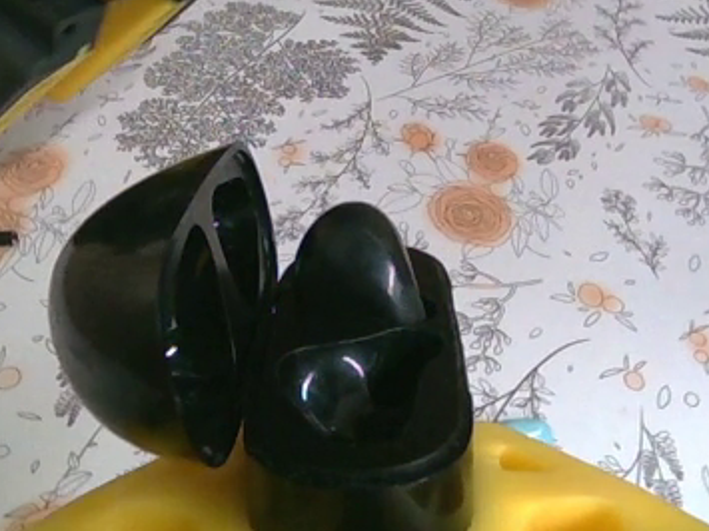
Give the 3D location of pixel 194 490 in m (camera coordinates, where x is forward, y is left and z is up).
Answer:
(0.074, 0.015, -0.021)

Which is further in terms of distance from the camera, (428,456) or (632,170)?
(632,170)

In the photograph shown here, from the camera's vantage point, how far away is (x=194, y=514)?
0.232 feet

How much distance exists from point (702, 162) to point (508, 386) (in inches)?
7.43

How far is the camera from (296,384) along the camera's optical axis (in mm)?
72

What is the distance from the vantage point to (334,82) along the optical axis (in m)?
0.417

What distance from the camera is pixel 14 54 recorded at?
6.79 inches

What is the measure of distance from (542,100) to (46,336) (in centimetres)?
28.3

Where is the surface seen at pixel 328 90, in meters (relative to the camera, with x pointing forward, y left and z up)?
(0.413, 0.014, 0.094)

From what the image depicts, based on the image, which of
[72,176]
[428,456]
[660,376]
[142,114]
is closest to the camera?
[428,456]

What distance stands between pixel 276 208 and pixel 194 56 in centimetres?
12.2

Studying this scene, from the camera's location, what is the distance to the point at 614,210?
0.376m

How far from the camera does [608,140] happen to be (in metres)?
0.412

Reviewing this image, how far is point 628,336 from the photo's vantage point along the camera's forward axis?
32.8 cm

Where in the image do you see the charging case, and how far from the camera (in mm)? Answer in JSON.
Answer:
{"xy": [340, 364], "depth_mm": 76}

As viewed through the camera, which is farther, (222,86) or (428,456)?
(222,86)

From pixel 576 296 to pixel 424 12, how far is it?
0.222 metres

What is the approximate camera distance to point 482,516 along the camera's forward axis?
2.76 inches
